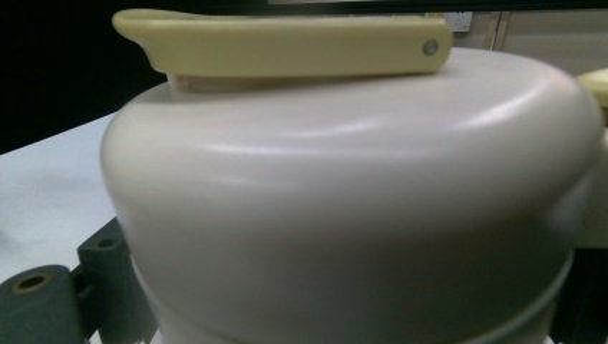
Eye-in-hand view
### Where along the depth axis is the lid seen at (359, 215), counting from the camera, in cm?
Maybe 4.6 centimetres.

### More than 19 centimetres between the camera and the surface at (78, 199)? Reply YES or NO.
YES

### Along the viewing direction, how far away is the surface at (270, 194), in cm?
Estimated at 4.8 centimetres.

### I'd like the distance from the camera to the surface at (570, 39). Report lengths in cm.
The camera is 113.6 centimetres from the surface at (570, 39).

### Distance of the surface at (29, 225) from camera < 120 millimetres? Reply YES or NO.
NO

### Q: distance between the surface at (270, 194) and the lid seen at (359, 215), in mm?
That's roughly 14 millimetres.

